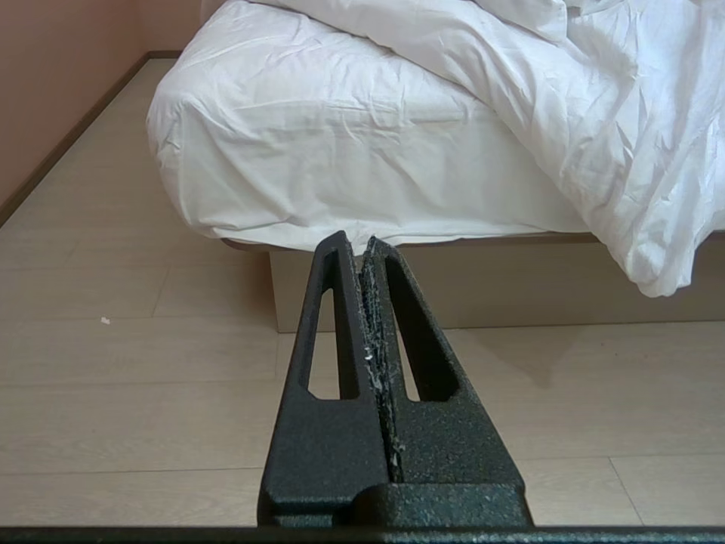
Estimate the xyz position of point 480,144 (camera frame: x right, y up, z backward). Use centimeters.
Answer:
(18.3, 20.0, -78.6)

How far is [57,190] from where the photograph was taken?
1.524m

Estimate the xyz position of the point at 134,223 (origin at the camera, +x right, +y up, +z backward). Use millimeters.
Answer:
(-679, 144, -1394)

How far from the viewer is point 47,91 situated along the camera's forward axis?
5.374ft

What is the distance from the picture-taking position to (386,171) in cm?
80.4

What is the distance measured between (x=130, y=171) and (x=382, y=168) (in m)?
1.200

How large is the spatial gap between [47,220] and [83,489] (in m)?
0.927

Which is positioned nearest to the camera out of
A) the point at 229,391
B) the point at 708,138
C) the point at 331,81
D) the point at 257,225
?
the point at 708,138

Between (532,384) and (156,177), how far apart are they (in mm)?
1324

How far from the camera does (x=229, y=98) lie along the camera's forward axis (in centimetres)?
74.9

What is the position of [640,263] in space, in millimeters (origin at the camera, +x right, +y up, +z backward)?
(388, 12, -714)

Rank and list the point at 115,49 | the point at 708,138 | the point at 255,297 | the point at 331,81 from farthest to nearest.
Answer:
the point at 115,49 > the point at 255,297 > the point at 331,81 > the point at 708,138

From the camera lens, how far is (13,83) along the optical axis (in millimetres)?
1454

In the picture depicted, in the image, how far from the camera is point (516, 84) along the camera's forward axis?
703 millimetres

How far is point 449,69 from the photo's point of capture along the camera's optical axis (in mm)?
749

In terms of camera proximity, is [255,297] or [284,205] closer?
[284,205]

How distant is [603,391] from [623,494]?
0.690 feet

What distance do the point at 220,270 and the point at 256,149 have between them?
54.9cm

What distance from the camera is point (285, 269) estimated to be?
0.964 meters

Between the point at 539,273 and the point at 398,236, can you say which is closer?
the point at 398,236

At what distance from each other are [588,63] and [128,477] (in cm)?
98.2

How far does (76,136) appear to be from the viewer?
1826 millimetres

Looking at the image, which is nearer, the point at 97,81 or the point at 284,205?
the point at 284,205
